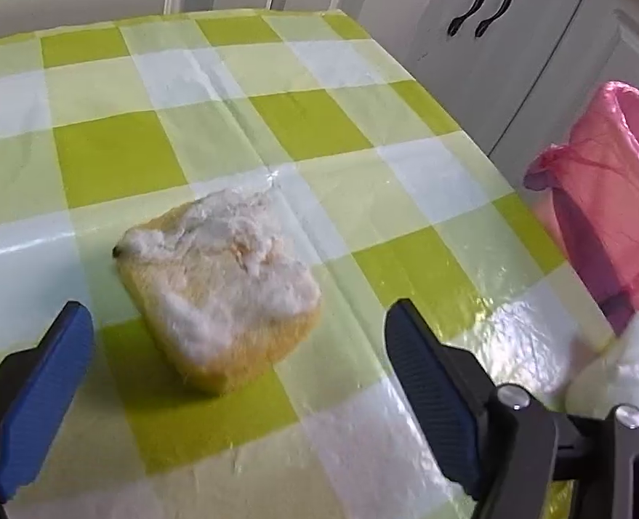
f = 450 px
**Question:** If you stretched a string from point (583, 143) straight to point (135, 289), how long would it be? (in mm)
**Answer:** 307

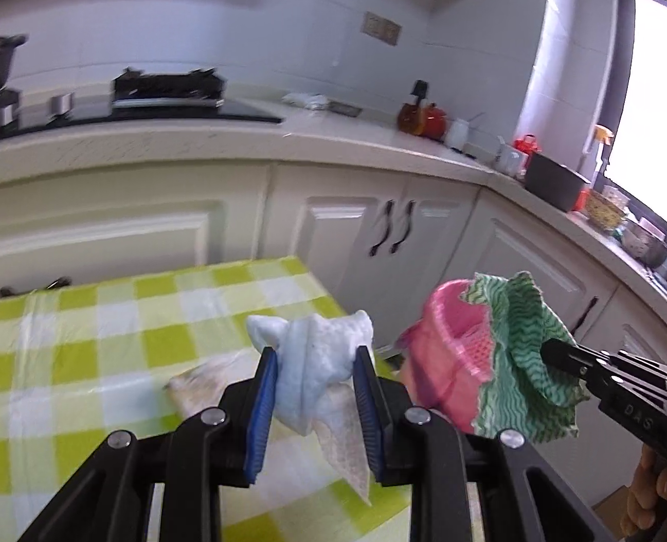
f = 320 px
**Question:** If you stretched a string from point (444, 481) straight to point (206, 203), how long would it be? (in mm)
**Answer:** 434

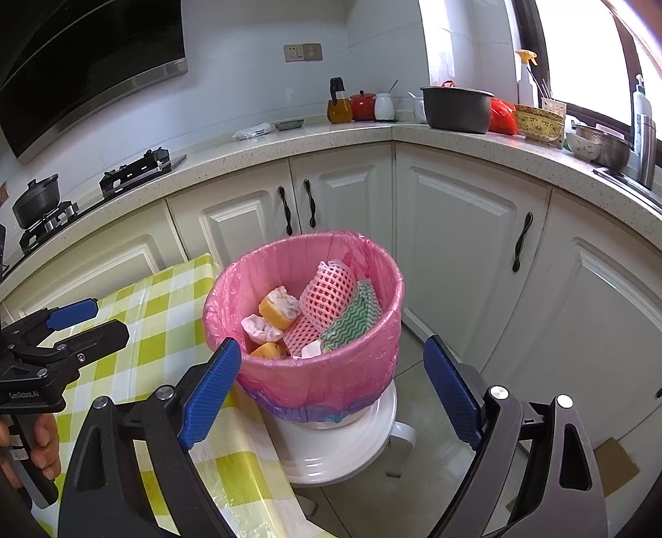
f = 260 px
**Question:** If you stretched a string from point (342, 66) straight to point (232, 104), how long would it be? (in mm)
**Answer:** 550

